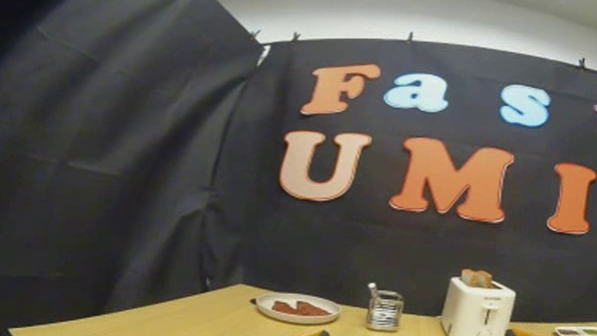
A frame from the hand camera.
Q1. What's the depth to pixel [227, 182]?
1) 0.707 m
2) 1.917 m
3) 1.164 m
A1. 3

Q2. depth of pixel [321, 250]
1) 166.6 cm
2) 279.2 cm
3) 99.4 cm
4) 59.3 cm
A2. 3

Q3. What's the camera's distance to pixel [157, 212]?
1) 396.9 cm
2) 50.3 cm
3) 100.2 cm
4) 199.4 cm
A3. 3

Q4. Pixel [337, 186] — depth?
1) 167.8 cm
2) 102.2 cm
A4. 2

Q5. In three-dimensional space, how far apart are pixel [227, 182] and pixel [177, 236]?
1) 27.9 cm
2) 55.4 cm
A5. 1

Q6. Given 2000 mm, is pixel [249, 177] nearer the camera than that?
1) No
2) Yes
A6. 2

